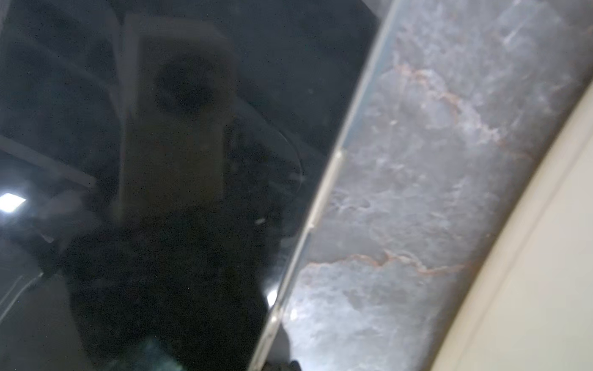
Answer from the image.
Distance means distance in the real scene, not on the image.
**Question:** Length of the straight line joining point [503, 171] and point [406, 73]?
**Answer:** 55mm.

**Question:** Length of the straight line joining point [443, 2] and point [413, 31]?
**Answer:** 10mm.

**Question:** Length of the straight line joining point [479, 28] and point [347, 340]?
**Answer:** 98mm.

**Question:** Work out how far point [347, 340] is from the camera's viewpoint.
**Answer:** 100mm.

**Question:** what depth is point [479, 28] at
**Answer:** 84mm.

